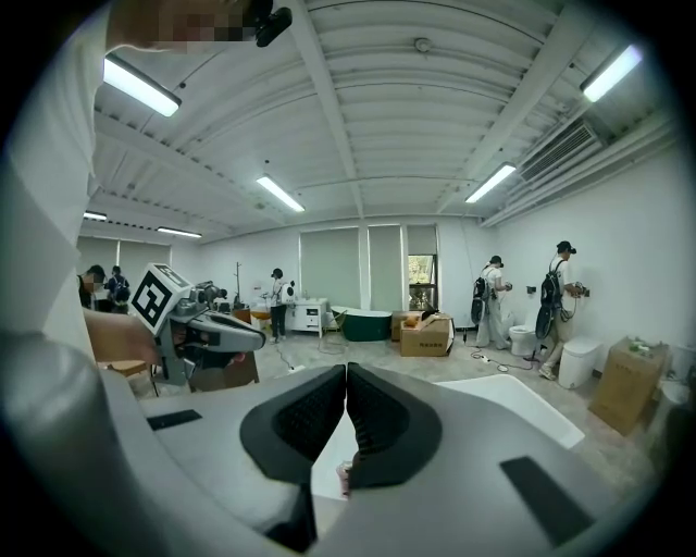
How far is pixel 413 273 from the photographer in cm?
391.7

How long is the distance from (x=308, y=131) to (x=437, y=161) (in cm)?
181.7

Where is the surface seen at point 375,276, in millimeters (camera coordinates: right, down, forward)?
(665, -75, 3918)

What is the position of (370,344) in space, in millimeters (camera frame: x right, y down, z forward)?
(444, 1292, 3158)

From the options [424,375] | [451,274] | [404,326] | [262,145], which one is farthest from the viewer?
[451,274]

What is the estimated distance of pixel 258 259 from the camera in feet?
13.74

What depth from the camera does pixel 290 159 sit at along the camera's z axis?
1903mm

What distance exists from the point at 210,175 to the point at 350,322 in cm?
351.3

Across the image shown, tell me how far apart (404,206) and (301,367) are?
3.81 metres

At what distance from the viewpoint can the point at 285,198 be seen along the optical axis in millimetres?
2381

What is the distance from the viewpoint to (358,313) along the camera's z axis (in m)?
3.33

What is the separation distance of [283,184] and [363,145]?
151.8cm

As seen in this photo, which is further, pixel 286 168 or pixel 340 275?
pixel 340 275

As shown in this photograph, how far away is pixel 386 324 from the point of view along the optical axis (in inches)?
130.64

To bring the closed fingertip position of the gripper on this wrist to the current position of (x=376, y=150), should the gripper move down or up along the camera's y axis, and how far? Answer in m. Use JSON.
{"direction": "up", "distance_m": 1.766}

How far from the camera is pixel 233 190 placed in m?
2.22

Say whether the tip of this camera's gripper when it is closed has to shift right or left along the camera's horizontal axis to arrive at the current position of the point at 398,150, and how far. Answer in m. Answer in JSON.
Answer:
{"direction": "right", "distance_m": 0.675}

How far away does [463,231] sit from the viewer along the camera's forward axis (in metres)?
3.50

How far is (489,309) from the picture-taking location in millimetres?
2435

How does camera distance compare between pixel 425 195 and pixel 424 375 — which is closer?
pixel 424 375

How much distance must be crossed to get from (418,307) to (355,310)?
5.459ft

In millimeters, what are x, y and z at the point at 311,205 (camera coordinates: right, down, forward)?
(-803, -1647, 3379)

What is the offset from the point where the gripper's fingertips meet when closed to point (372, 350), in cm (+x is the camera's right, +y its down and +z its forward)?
(45.6, 125.6, 277.3)

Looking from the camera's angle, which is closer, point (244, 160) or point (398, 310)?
point (244, 160)

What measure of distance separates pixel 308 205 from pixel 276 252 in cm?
157.0

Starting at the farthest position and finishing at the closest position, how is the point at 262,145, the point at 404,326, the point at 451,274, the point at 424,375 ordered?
the point at 451,274
the point at 404,326
the point at 424,375
the point at 262,145

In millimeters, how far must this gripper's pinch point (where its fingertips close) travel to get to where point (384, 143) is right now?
2409
